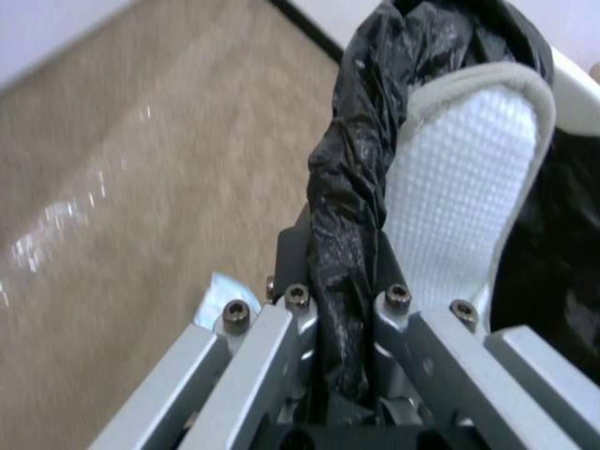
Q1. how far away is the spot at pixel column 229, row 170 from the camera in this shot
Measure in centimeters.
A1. 70.8cm.

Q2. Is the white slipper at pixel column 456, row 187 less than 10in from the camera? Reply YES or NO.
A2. YES.

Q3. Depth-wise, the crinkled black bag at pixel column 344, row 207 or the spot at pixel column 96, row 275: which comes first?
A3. The crinkled black bag at pixel column 344, row 207.

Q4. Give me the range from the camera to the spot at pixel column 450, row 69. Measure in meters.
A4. 0.135m.

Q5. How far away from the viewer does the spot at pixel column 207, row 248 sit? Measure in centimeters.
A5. 59.4cm.

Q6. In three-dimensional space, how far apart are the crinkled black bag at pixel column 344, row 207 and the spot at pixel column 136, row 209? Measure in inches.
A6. 21.7in.

